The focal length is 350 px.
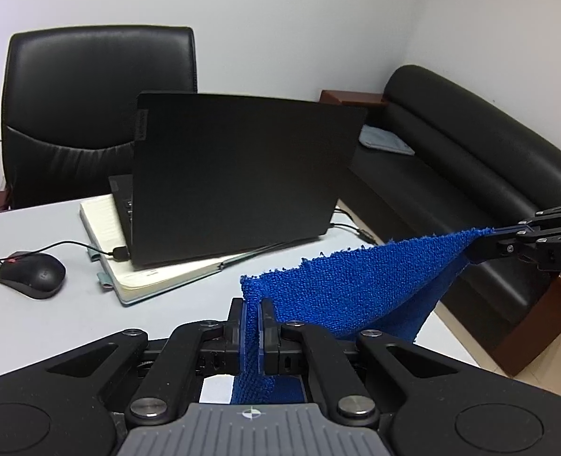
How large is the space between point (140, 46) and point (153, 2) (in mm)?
808

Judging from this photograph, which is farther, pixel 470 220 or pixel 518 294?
pixel 470 220

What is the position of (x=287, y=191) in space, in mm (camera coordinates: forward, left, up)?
(466, -9, 48)

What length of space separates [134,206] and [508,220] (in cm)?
181.1

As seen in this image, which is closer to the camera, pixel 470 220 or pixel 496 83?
pixel 470 220

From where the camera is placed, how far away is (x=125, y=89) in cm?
73.1

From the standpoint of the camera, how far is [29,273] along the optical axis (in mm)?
360

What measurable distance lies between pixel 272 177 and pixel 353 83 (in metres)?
1.968

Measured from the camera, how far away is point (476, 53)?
5.846ft

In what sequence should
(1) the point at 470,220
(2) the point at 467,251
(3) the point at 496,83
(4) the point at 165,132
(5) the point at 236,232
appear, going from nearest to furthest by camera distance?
(2) the point at 467,251
(4) the point at 165,132
(5) the point at 236,232
(1) the point at 470,220
(3) the point at 496,83

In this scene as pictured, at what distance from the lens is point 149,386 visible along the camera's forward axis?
0.065 m

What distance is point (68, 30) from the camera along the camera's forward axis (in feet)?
2.071

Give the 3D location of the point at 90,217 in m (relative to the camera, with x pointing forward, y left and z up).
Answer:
(0.465, 0.277, 0.014)

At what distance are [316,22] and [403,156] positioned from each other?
913mm

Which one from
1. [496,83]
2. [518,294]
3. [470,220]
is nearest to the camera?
[518,294]

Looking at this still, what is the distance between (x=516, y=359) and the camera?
1.283 meters

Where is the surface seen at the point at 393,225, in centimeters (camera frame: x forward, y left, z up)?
(173.0, -57.0, 1.2)

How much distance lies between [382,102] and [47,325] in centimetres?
223.6

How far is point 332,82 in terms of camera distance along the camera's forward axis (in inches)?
80.58

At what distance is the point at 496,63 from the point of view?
66.73 inches

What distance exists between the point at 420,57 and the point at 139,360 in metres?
2.575

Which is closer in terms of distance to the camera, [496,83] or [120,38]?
[120,38]

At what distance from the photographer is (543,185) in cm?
146.7
